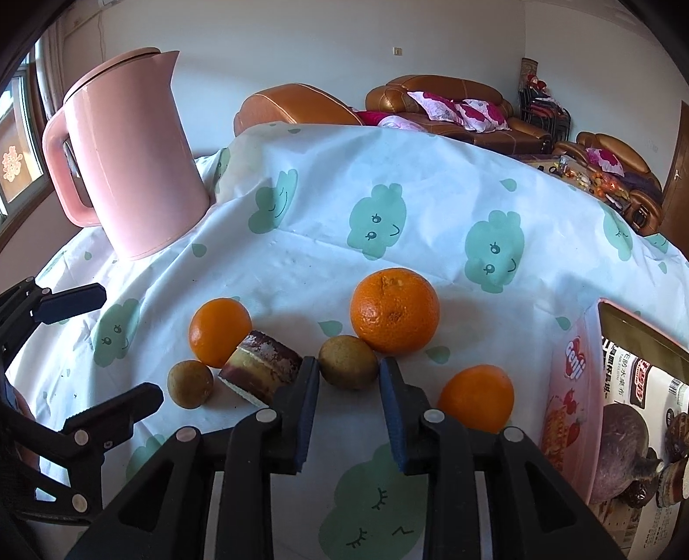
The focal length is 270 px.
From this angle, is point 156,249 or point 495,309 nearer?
point 495,309

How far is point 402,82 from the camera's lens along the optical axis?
1.986 m

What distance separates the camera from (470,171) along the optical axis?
182mm

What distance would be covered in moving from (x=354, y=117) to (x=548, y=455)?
1.162 metres

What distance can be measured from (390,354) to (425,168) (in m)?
0.151

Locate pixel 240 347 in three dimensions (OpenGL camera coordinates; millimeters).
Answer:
(-48, -31, -115)

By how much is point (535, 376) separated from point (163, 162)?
1.145ft

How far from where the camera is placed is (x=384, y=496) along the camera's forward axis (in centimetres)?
8.7

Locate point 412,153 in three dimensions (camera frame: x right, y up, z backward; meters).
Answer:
(0.057, 0.107, -0.204)

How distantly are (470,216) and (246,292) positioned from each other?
170 mm

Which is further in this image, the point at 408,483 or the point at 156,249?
the point at 156,249

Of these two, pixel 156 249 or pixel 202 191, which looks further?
pixel 202 191

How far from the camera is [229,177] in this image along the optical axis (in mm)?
254

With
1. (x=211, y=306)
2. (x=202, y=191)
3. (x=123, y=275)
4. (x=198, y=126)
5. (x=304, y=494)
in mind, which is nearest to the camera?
(x=304, y=494)

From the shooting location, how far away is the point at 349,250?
201mm

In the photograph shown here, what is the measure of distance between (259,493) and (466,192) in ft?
0.692

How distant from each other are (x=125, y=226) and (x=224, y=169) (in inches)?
5.02

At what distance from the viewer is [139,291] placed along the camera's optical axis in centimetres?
17.4

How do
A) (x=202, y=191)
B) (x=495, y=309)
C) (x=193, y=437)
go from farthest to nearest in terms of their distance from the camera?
(x=202, y=191), (x=495, y=309), (x=193, y=437)

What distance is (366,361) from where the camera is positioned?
0.119m

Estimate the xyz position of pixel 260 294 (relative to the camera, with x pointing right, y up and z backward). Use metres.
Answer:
(-0.058, -0.010, -0.177)

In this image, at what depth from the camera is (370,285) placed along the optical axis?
0.440 feet

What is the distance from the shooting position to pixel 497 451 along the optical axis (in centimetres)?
6.0
